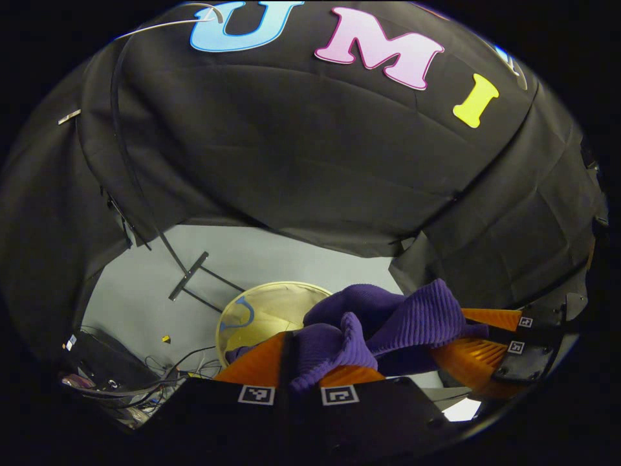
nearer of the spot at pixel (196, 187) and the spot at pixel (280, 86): The spot at pixel (280, 86).
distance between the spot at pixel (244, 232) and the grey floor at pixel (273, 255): 8 inches.
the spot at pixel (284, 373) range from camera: 3 inches.
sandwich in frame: False.
